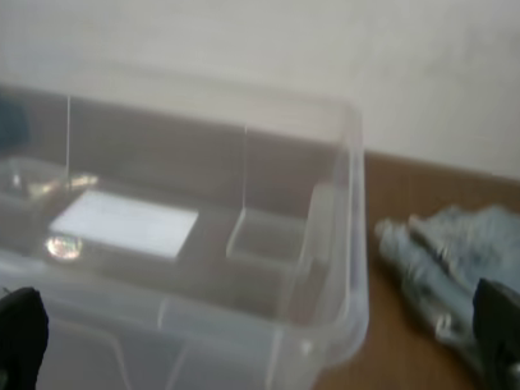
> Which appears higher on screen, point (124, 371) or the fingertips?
The fingertips are higher in the photo.
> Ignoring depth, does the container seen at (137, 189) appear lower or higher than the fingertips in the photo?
The container seen at (137, 189) is higher in the photo.
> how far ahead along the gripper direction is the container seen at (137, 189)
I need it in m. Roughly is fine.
Looks like 0.32 metres.
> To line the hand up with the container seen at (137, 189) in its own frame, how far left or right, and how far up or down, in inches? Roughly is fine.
Shift 5 inches left and 6 inches down.
